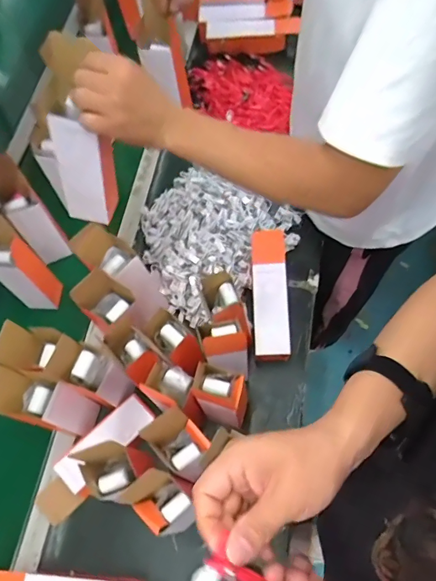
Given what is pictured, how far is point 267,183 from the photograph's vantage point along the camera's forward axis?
1.791 feet

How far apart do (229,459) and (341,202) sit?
0.348 m

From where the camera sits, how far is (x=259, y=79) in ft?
3.760

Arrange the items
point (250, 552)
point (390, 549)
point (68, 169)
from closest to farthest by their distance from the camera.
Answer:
point (250, 552)
point (390, 549)
point (68, 169)

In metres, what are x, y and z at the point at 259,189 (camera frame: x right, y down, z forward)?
(0.054, -0.128, 0.561)

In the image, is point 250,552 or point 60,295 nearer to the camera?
point 250,552

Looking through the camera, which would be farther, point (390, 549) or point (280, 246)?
point (280, 246)

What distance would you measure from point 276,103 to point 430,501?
3.164 feet

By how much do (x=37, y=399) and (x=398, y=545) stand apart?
524 mm

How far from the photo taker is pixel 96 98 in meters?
0.513

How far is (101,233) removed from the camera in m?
0.731

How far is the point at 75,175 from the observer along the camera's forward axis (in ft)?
2.054

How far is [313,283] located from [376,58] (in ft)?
1.654

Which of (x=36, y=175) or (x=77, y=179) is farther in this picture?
(x=36, y=175)

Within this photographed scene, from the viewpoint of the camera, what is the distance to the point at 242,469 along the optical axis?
309 mm

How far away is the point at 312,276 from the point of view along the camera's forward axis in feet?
2.897

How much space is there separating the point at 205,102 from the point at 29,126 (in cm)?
48.1

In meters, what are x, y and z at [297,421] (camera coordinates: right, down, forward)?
(0.143, 0.239, 0.752)

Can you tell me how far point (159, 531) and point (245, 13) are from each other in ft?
4.181

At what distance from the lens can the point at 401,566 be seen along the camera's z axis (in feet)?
1.094

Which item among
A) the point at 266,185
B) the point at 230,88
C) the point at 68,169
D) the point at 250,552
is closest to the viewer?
the point at 250,552

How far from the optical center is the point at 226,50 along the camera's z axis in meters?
1.242

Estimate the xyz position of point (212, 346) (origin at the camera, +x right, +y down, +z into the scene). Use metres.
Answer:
(-0.008, 0.085, 0.629)
